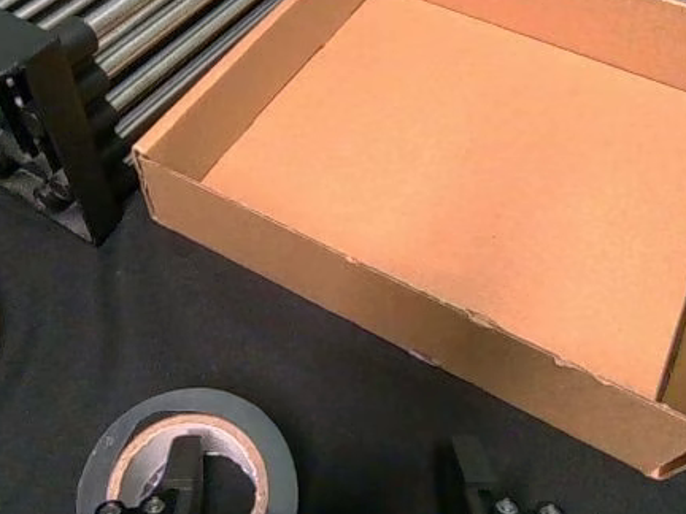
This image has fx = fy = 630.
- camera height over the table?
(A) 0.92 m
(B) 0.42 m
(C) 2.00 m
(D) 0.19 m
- D
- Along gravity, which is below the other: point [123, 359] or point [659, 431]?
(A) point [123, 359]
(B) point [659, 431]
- A
